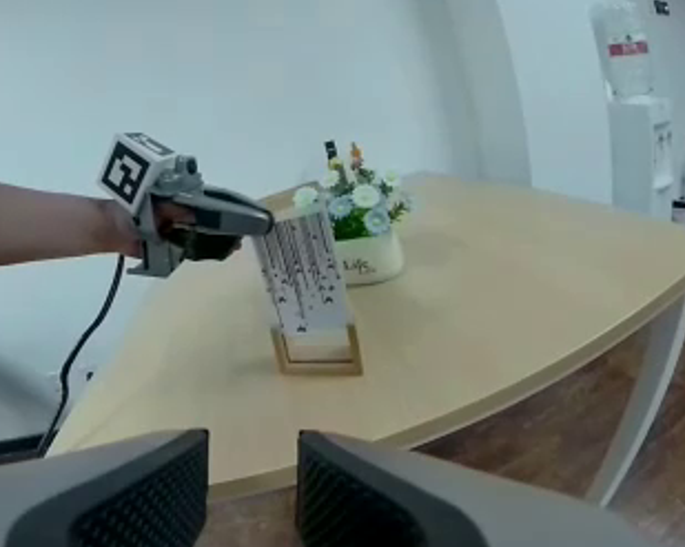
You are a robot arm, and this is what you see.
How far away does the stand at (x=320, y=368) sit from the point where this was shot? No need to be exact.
Approx. 37 cm.
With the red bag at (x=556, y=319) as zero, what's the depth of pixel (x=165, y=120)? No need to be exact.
Not in the image.
